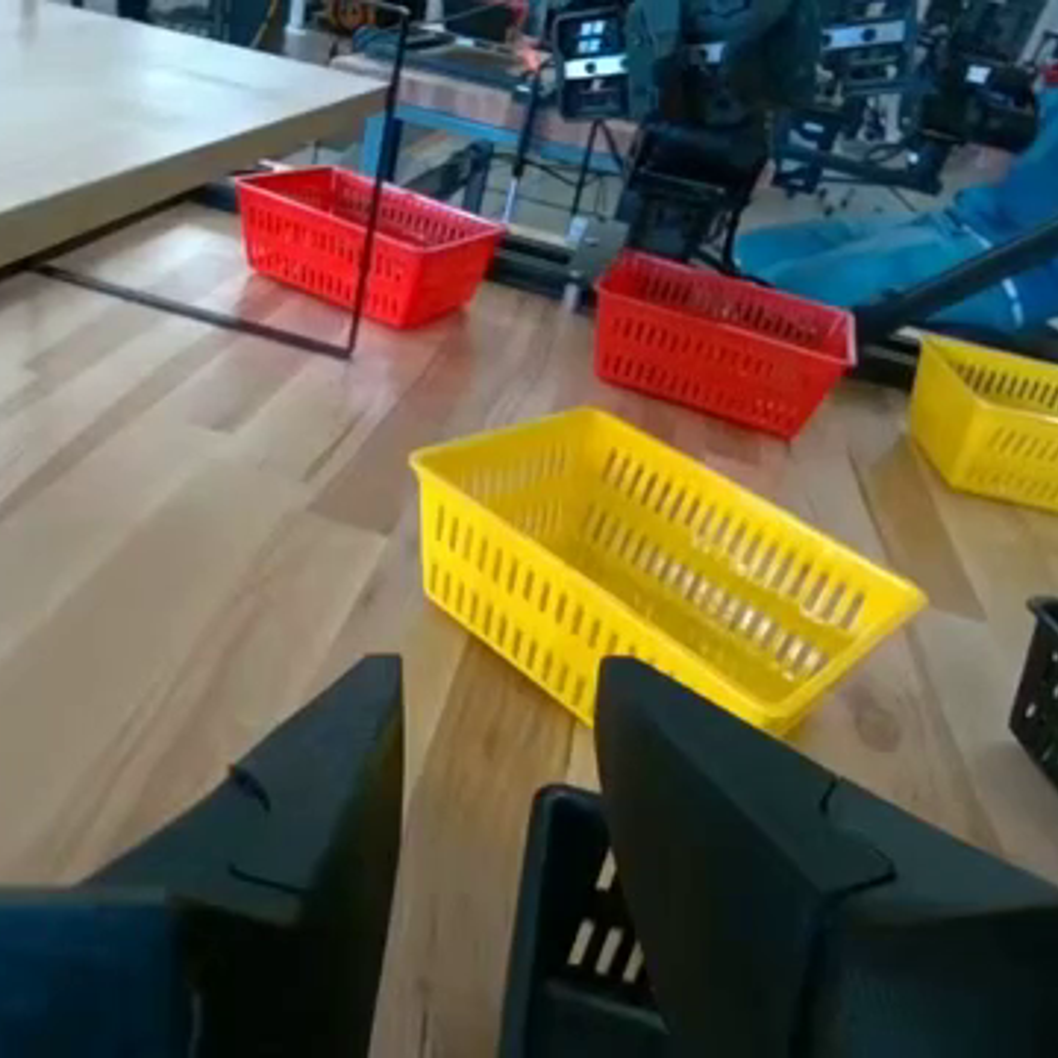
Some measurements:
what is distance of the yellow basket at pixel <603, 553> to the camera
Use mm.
405 mm or so.
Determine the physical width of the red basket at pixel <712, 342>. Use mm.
About 139 mm across.
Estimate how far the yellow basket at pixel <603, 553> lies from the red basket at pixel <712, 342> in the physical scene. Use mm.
roughly 205 mm
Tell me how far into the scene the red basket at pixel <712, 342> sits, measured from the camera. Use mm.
Maybe 546 mm.
